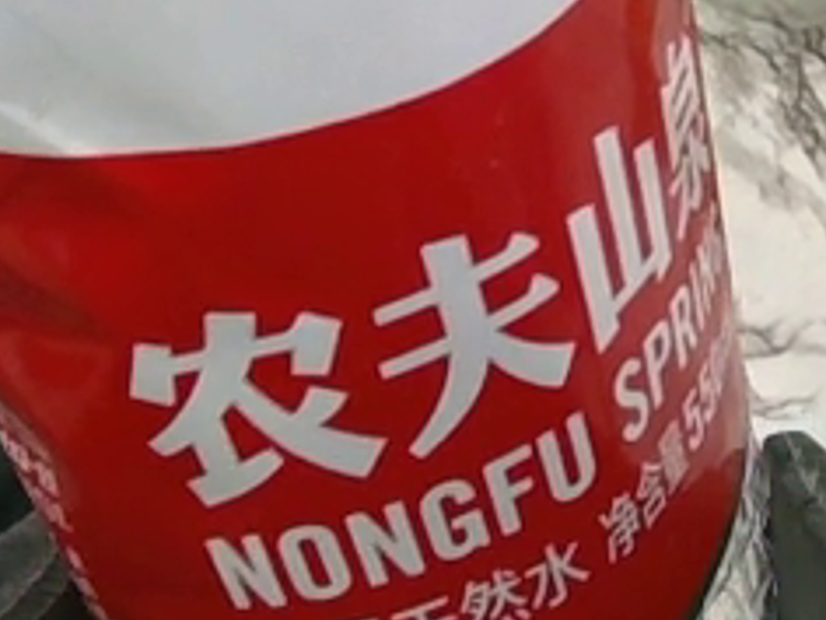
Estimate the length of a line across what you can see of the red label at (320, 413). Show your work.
Actual span ≈ 5.5 cm
Opposite edges: (34, 495), (730, 296)
Apparent span = √((730 − 34)² + (495 − 296)²) = 724 px
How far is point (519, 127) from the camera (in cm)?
8.7
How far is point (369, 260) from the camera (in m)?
0.085
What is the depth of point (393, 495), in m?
0.093
